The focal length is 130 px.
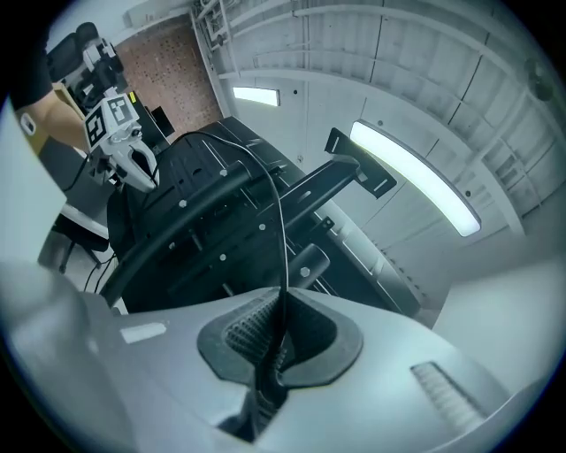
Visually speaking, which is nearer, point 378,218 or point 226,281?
point 226,281

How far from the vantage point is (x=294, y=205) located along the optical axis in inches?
10.32

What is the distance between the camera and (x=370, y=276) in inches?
12.85

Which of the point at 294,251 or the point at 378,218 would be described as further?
the point at 378,218

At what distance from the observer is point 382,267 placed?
348mm

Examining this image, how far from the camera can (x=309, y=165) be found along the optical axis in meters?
2.13

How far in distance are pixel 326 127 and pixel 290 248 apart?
1789 mm

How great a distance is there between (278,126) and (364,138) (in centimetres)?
176.8

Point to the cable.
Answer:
(279, 221)

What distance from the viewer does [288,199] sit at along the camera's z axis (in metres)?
0.27

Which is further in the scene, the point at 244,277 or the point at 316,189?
the point at 316,189

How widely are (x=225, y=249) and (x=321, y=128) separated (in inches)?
74.18

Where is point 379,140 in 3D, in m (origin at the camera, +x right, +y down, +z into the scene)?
(0.664, -0.581, 0.726)

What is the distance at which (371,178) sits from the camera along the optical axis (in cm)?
36.1

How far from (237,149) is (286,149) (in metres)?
2.19

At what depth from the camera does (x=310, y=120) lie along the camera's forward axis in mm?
1510

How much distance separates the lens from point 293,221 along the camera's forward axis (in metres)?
0.25

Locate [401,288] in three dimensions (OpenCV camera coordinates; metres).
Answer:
(0.384, 0.217, 0.326)
